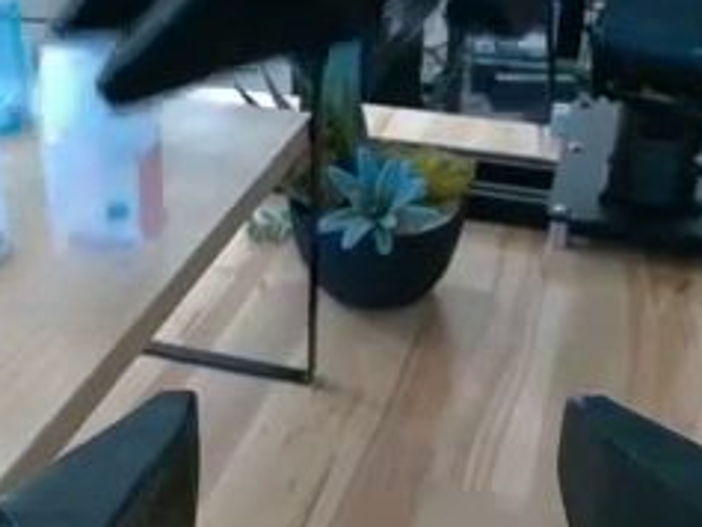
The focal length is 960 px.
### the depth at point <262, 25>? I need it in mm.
277 mm

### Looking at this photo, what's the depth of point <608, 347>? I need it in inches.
21 in

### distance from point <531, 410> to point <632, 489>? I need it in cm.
41 cm

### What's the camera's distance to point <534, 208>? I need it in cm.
66 cm

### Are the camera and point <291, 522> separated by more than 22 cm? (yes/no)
Yes

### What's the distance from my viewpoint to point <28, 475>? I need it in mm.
235 mm

